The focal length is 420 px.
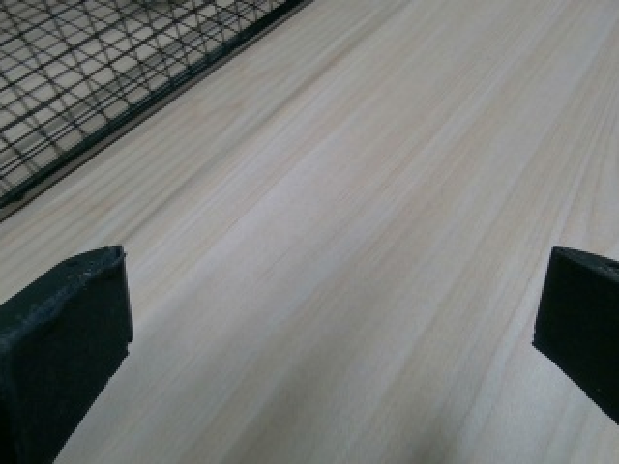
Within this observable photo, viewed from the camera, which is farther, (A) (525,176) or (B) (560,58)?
(B) (560,58)

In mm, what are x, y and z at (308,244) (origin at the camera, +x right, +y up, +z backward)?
(-1, -5, -166)

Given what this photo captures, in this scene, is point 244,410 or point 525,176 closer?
point 244,410

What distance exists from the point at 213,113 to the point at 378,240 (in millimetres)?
109

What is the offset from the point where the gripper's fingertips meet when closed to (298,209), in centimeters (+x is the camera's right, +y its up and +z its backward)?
(-1.1, 1.7, -6.3)

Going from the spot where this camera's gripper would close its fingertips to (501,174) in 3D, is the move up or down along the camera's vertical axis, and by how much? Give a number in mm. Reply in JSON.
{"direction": "up", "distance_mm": 32}

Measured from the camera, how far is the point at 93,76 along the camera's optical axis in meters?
0.231

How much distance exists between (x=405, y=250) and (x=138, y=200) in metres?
0.115

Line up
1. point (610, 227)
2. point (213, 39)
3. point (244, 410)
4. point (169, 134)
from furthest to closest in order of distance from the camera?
point (213, 39) > point (169, 134) > point (610, 227) > point (244, 410)

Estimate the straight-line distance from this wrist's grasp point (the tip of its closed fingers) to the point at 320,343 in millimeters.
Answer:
42

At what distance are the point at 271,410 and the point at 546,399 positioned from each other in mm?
85

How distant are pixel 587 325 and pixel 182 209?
0.146 metres

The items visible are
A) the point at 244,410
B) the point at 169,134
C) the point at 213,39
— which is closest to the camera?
the point at 244,410

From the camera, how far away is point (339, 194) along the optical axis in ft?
0.592

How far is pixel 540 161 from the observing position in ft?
0.622

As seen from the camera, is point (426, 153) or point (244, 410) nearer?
point (244, 410)

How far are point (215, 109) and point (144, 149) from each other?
0.138ft

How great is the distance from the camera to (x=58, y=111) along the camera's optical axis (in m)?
0.215

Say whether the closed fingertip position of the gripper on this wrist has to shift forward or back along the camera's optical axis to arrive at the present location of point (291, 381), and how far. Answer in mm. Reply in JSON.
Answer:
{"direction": "forward", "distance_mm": 22}

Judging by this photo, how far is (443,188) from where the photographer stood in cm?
18.1

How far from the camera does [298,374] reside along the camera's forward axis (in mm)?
137

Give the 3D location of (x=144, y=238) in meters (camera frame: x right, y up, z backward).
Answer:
(-0.067, -0.003, -0.169)

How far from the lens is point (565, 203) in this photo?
6.91 inches

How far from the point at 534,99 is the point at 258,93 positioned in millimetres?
141

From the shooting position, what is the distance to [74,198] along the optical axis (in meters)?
0.182

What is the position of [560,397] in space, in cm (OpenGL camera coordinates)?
(7.8, -5.1, -13.2)

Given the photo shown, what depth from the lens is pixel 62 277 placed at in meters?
0.069
